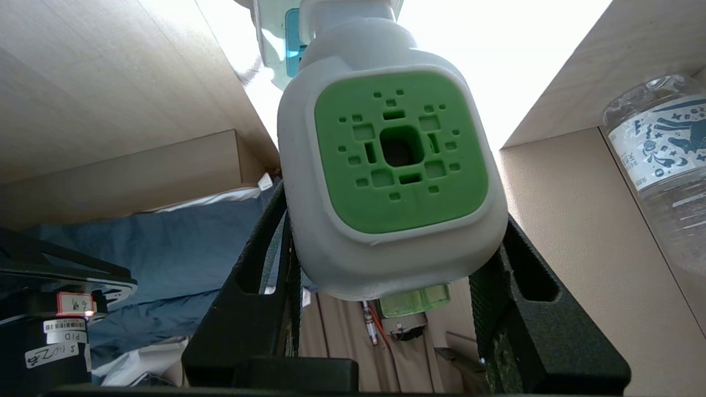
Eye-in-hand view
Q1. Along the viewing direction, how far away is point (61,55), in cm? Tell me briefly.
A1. From where the picture was taken, point (61,55) is about 104.0 centimeters away.

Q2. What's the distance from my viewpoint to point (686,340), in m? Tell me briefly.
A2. The camera sees point (686,340) at a depth of 0.300 meters.

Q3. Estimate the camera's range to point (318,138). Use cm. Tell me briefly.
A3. In this image, the depth of point (318,138) is roughly 8.8 centimeters.

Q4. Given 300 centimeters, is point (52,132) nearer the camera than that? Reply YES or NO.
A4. YES

